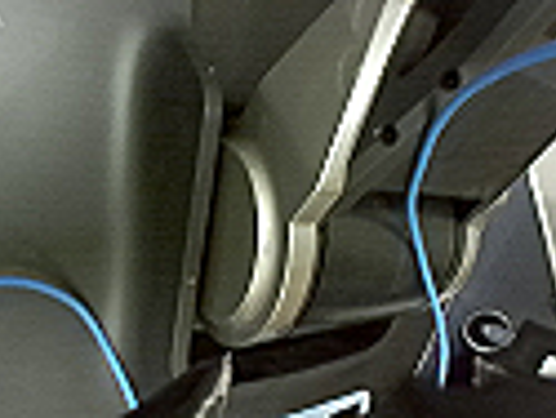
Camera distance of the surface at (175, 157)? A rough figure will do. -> Estimated at 22 centimetres.
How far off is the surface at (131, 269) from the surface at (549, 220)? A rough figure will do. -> Around 150 centimetres, point to point.
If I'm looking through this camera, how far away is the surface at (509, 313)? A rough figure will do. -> It's 139 centimetres away.
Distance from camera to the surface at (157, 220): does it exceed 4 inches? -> yes
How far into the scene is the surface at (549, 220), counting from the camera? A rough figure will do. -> Roughly 135 centimetres.
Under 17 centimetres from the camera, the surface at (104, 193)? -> no
